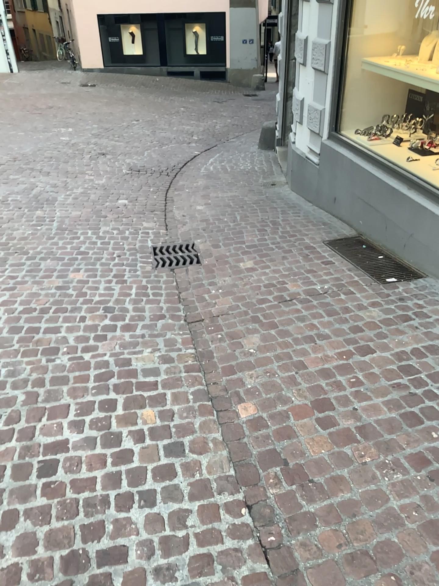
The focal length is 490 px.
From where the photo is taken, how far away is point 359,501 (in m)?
1.79

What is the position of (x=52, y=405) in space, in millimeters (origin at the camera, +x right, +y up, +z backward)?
(-774, -552, -2289)

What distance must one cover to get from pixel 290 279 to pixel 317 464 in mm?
1725

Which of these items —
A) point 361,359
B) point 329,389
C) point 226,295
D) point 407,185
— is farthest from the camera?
point 407,185

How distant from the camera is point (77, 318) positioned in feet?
9.99

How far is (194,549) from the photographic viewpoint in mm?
1659

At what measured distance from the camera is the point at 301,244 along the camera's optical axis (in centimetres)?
409

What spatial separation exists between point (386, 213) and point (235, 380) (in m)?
2.01

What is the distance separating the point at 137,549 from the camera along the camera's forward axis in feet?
5.41

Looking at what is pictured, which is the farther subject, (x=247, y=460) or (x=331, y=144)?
(x=331, y=144)

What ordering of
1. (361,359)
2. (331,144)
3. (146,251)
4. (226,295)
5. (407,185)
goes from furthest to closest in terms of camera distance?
(331,144)
(146,251)
(407,185)
(226,295)
(361,359)

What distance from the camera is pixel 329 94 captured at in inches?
173

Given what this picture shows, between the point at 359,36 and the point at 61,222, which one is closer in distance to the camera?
the point at 359,36

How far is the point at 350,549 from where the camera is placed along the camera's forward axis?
1.63 metres

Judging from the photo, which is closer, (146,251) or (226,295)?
(226,295)

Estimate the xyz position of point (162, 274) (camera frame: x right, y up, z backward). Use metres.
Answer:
(-0.42, 0.09, -3.69)

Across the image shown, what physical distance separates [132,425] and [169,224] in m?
2.73

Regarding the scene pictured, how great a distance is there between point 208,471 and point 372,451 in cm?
67

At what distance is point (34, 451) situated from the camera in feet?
6.64

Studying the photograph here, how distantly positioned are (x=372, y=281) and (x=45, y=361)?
219 cm

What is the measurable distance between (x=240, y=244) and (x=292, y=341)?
61.4 inches

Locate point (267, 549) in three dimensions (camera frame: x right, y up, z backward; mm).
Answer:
(166, -887, -1659)

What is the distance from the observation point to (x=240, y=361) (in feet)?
8.65
